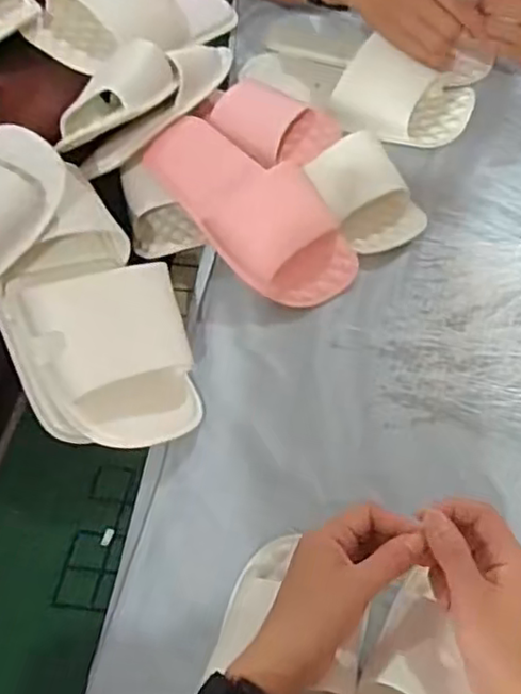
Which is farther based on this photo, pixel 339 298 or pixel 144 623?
pixel 339 298

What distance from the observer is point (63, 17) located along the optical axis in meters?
0.73

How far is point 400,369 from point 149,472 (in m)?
0.22

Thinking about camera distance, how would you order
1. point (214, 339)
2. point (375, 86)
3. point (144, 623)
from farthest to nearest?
1. point (375, 86)
2. point (214, 339)
3. point (144, 623)

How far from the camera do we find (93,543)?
52.8cm

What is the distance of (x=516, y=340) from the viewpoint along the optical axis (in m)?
0.57

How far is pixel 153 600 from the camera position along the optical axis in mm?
494

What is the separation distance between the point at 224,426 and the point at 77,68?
0.39m

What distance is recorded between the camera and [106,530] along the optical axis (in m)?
0.53

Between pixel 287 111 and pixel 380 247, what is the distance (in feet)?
0.61

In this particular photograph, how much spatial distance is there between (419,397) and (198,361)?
0.626ft

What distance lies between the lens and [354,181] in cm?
67.6

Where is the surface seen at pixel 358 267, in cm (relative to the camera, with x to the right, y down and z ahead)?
(9.4, -7.1, 66.4)

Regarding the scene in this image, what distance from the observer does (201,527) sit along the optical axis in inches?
20.86

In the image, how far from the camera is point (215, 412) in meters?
0.58

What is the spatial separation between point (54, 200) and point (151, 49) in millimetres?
197

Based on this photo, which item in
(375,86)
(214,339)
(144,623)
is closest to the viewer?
(144,623)

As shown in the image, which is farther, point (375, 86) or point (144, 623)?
point (375, 86)

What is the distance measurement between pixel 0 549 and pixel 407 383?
347 millimetres

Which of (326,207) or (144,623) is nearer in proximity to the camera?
(144,623)

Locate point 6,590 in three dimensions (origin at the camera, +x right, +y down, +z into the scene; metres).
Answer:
(-0.185, 0.182, 0.516)

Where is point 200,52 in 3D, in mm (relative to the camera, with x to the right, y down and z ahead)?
(-55, -286, 739)

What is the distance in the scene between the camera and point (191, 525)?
0.53 metres
